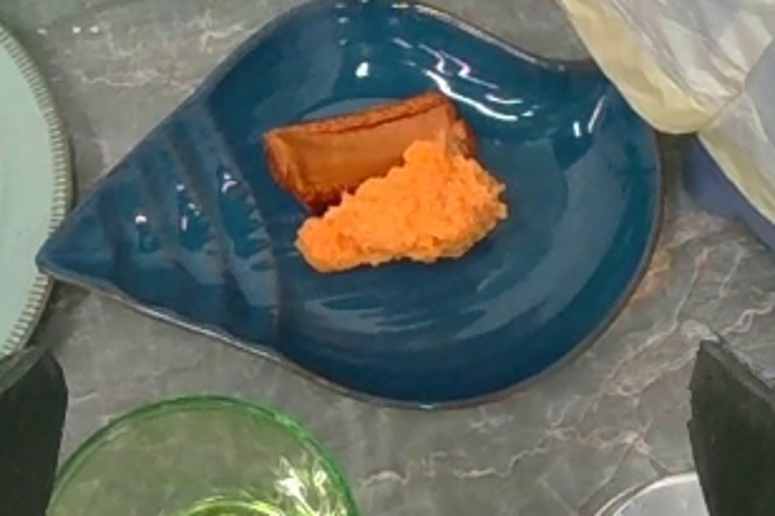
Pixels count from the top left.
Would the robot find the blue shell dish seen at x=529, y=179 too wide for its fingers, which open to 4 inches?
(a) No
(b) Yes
b
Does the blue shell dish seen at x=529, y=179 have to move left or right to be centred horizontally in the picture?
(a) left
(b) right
a
